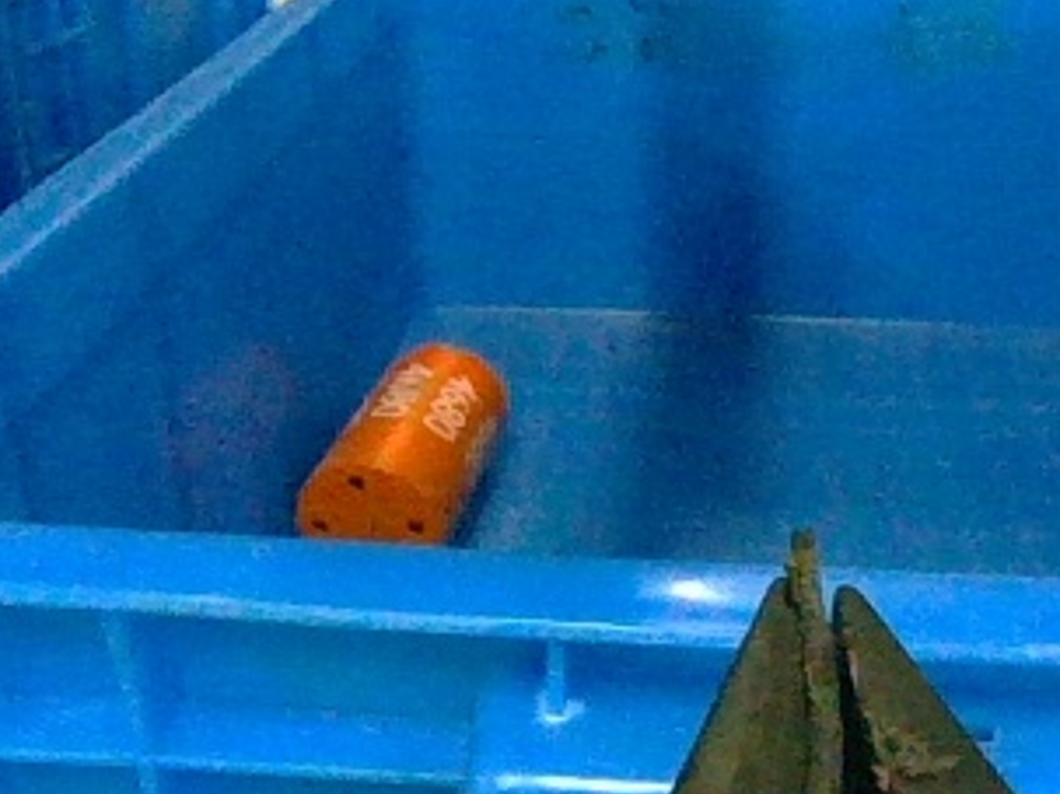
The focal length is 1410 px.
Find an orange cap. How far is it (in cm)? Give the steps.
Position in the image: (397, 477)
Endpoints: (351, 425), (473, 486)
Span in pixels = √((473 − 351)² + (486 − 425)²) = 136 px
Actual span ≈ 4.4 cm
Distance from the camera = focal length × actual span ÷ span in pixels = 1410 × 4.4 ÷ 136 = 45.6 cm
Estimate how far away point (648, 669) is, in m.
0.16
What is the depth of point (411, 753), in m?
0.17
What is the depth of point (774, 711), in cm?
8.3
